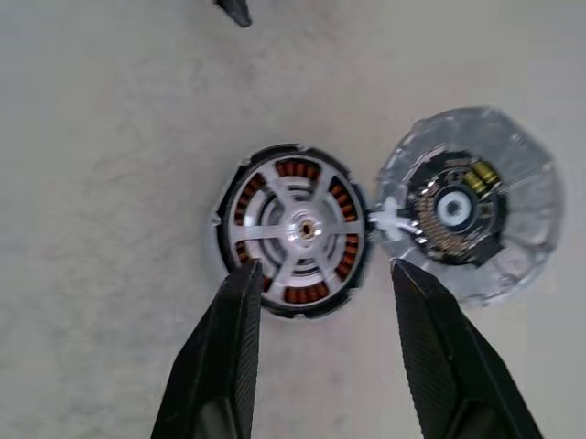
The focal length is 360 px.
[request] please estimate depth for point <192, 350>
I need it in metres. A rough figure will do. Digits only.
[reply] 0.07
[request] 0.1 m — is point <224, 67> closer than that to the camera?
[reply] No.
